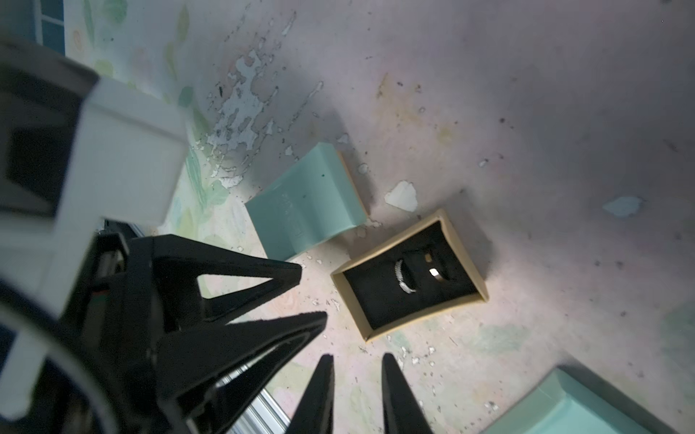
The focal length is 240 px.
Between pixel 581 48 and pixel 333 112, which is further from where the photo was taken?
pixel 333 112

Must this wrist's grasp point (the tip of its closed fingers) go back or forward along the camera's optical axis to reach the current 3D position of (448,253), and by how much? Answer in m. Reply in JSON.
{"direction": "forward", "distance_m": 0.042}

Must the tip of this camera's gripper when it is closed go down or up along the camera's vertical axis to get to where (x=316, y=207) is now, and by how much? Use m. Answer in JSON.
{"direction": "up", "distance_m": 0.060}

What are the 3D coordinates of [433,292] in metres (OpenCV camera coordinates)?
(0.049, 0.037, 0.144)

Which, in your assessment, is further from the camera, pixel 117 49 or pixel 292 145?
pixel 117 49

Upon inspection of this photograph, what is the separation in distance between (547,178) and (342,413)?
227 millimetres

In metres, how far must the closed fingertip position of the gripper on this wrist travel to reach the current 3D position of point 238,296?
0.08

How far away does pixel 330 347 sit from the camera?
0.21 metres

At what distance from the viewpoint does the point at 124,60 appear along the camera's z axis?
0.27 metres

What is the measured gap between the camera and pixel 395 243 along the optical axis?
141 mm

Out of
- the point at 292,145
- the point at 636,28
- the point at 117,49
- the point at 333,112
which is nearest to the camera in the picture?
the point at 636,28

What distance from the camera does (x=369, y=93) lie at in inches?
5.98

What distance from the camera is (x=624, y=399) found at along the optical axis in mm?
122

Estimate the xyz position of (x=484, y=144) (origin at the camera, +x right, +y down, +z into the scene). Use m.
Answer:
(0.071, -0.039, 0.129)

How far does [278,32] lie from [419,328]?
0.709 feet

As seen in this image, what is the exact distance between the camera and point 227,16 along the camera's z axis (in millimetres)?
191

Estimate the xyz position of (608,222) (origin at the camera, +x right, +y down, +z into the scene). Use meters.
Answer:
(0.119, -0.001, 0.112)

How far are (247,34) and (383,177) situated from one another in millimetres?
148

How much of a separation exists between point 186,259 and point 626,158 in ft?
0.65

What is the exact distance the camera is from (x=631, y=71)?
0.330 feet

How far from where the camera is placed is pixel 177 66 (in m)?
0.23

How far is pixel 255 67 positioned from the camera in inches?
7.39

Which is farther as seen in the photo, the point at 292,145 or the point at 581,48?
the point at 292,145

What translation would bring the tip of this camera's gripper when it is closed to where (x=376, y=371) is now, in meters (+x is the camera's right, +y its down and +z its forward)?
(0.020, 0.056, 0.095)

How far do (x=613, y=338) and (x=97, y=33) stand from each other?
52.0 centimetres

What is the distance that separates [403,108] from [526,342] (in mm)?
143

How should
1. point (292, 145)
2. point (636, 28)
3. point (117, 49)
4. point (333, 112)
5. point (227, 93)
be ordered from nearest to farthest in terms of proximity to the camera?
point (636, 28), point (333, 112), point (292, 145), point (227, 93), point (117, 49)
